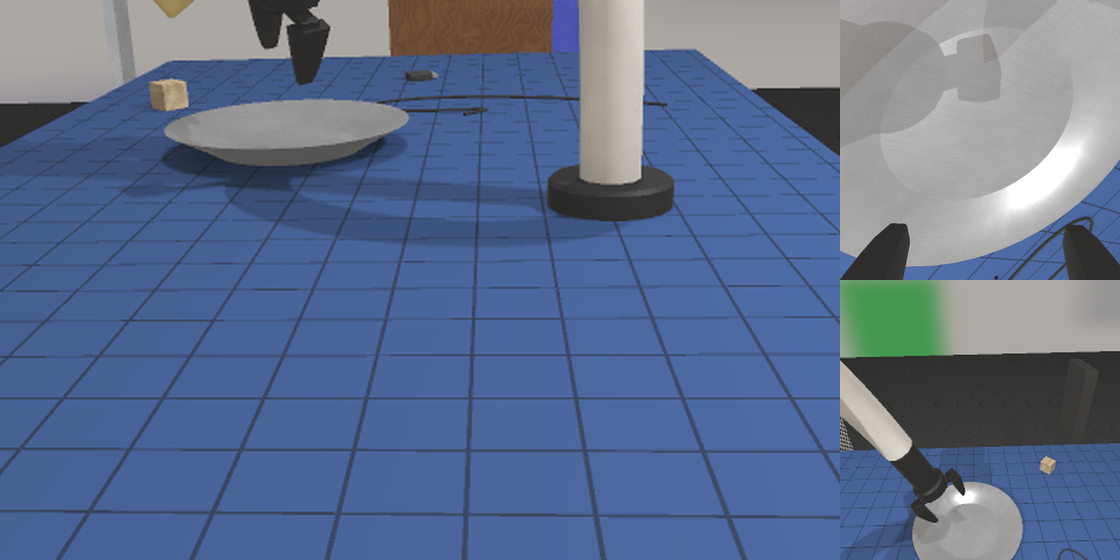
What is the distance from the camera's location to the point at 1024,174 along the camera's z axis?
227 millimetres

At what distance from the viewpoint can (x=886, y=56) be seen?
0.133 metres

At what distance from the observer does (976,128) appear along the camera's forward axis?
0.183m

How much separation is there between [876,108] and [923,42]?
0.134 feet

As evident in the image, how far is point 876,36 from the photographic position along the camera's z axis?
0.398ft

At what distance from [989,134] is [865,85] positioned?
0.270 ft

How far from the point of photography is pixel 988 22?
143 mm

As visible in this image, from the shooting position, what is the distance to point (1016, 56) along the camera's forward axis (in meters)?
0.162

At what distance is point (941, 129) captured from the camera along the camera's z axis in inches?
6.84

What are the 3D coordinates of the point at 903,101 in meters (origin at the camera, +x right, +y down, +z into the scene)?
(-0.040, -0.020, 0.154)

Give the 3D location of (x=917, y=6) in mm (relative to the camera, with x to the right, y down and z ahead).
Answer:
(-25, -55, 120)

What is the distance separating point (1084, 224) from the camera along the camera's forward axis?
32.8 centimetres

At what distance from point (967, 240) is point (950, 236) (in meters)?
0.016

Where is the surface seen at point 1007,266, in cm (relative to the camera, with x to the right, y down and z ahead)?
(3.0, 13.6, 32.0)

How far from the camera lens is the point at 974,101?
6.69 inches
